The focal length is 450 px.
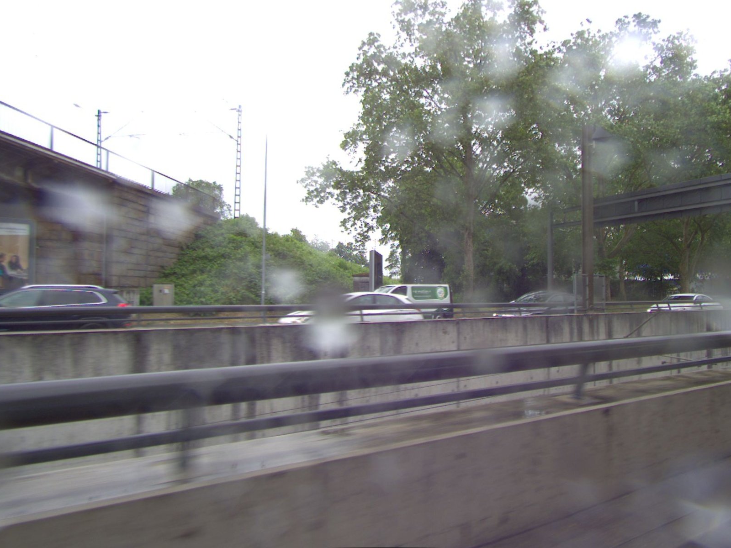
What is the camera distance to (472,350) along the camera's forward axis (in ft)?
40.3

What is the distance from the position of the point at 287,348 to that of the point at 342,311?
5.81ft

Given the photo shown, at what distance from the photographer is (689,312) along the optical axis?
17697 mm

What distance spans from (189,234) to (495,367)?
2075 centimetres

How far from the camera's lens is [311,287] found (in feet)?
84.1

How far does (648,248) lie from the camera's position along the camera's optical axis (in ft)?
148

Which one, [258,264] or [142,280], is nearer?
[142,280]

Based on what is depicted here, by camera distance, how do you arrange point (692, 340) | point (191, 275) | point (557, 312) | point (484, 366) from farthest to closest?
point (191, 275)
point (692, 340)
point (557, 312)
point (484, 366)

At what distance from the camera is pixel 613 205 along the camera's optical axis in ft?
93.2

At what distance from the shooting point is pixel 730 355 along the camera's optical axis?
1912cm

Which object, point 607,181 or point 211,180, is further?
point 211,180

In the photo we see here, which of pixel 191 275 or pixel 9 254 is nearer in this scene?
pixel 9 254

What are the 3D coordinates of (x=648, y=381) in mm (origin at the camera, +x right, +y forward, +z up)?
(10515, 16158, -3828)

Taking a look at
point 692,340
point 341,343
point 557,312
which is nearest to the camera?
point 341,343

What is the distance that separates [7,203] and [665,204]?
32.1 meters

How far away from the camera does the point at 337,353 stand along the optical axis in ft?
34.1

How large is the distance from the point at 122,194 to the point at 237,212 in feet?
36.1

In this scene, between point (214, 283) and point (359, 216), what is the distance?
10420 millimetres

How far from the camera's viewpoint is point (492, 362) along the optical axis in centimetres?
1263

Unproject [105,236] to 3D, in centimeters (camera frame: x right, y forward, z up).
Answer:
(-1144, 2048, 158)

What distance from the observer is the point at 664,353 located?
16.8 m

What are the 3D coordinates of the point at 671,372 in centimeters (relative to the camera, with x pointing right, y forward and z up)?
(1193, 1688, -370)

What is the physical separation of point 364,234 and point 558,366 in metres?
16.9
